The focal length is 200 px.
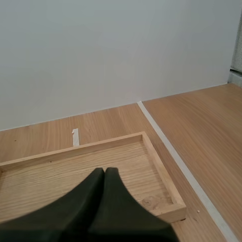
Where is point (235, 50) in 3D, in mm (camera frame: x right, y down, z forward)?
(296, -183, 493)

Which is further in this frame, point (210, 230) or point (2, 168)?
point (2, 168)

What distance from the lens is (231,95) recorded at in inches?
18.90

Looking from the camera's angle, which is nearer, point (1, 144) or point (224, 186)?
point (224, 186)

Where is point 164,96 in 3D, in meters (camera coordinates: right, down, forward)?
(0.115, -0.066, 0.513)

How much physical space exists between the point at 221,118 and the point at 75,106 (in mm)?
329

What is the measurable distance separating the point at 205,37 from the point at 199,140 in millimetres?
261

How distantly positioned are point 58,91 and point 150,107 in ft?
0.715

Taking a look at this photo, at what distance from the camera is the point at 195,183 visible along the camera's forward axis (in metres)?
0.278

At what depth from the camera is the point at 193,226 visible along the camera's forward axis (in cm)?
22.9

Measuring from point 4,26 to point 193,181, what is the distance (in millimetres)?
414

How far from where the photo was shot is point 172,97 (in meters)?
0.505

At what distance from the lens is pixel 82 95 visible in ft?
1.517

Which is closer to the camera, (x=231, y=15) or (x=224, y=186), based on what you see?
(x=224, y=186)

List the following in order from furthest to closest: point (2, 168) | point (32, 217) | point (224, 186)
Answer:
1. point (2, 168)
2. point (224, 186)
3. point (32, 217)

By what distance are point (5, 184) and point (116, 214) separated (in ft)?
1.036

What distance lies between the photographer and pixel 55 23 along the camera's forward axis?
37.1 cm

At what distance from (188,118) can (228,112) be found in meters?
0.090

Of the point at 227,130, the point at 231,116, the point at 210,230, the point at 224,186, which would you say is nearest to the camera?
the point at 210,230

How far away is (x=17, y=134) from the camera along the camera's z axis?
44.3 centimetres

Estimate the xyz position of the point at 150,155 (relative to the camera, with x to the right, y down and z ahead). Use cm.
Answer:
(4.9, 5.6, 31.7)

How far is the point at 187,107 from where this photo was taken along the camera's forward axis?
1.498 ft

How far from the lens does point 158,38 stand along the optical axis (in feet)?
1.416
